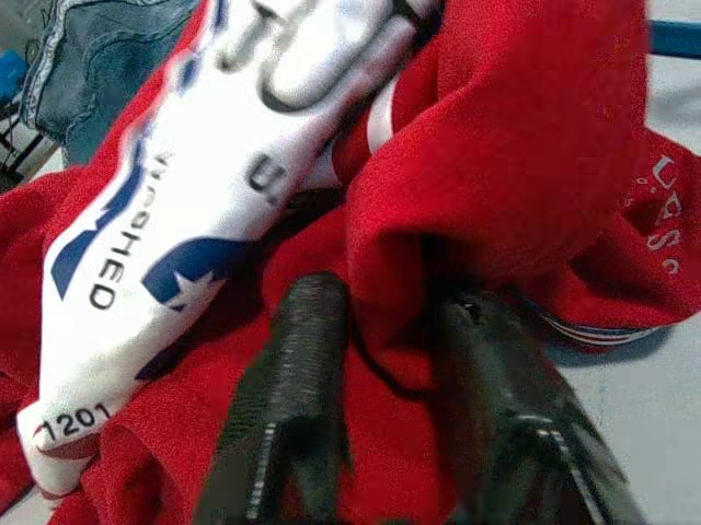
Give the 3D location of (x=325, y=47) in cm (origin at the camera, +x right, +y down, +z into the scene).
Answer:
(-0.6, -4.4, 8.8)

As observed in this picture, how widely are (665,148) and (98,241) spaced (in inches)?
5.66

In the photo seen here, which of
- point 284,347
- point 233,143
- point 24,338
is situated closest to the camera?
point 284,347

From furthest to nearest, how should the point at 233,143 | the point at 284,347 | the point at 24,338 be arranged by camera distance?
the point at 24,338, the point at 233,143, the point at 284,347

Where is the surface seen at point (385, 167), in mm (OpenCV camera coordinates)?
(5, -17, 75)

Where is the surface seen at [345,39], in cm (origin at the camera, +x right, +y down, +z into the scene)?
(-0.2, -4.5, 8.7)

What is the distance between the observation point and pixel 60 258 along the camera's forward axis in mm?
119

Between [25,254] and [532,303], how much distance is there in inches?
6.27

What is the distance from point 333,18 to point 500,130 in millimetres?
45

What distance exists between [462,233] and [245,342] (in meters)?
0.062

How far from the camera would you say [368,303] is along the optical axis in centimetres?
8.4

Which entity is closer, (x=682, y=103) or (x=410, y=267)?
(x=410, y=267)

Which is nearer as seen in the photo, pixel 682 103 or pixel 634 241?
pixel 634 241

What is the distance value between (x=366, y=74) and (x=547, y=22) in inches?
1.47

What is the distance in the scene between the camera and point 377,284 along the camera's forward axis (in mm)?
80

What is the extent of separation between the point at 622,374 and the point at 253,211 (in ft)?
0.323

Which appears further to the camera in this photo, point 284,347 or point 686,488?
point 686,488

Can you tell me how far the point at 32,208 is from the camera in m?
0.153

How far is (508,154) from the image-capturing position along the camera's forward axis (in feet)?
0.219

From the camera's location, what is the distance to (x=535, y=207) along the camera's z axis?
0.225 feet

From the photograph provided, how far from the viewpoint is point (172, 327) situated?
0.335 ft

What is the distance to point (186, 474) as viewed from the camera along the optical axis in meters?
0.089

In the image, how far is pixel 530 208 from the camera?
0.069 m
